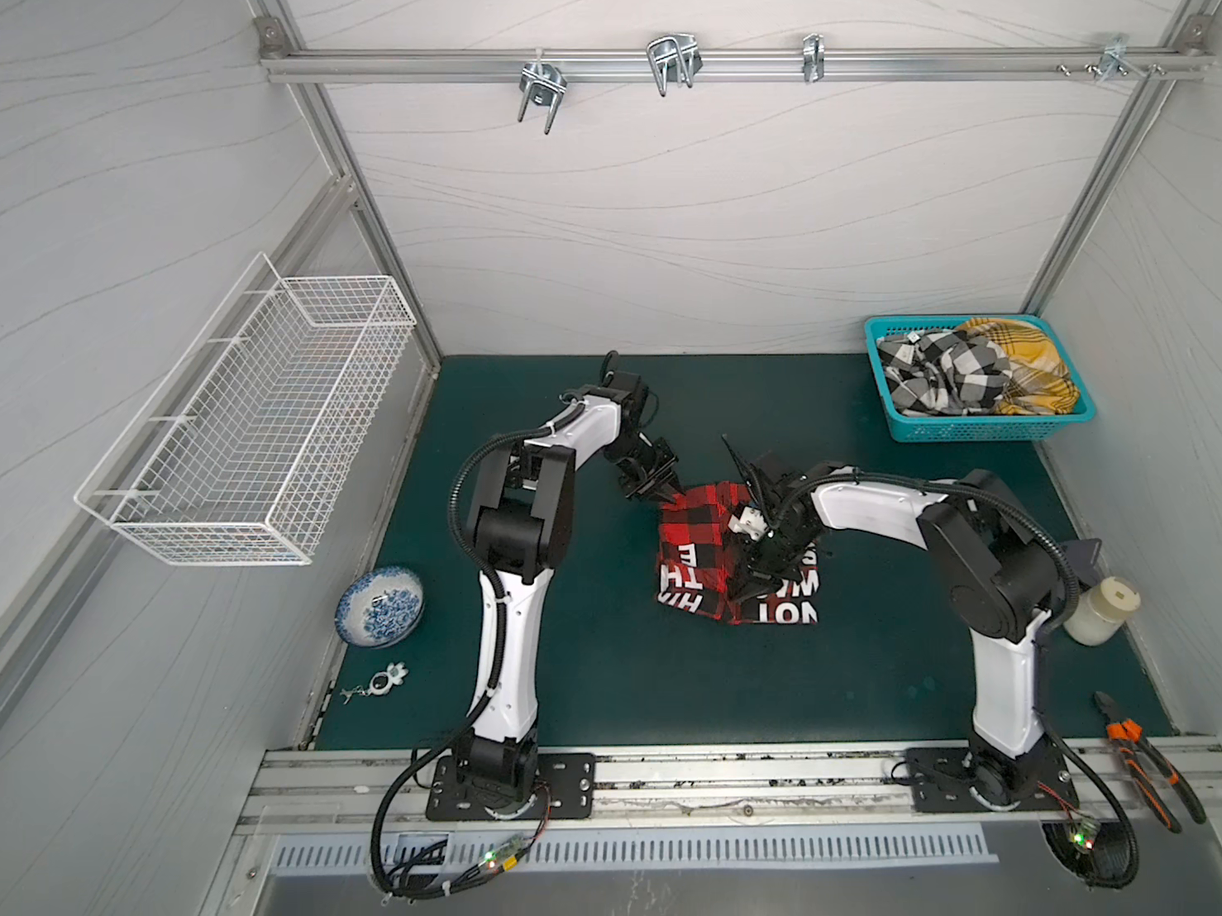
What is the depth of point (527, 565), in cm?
60.6
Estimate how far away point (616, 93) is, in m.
0.869
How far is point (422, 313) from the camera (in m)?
1.180
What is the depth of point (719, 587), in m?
0.905
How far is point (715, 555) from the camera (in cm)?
91.8
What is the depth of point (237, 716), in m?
0.730
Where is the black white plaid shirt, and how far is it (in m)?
(937, 372), 1.119 m
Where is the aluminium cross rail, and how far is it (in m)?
(279, 63), 0.790 m
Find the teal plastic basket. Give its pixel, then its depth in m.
(903, 427), 1.068 m
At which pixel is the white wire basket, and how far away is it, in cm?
(248, 447), 70.0 cm
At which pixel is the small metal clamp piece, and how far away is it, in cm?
(381, 683), 82.1 cm
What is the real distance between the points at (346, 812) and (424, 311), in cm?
82.4
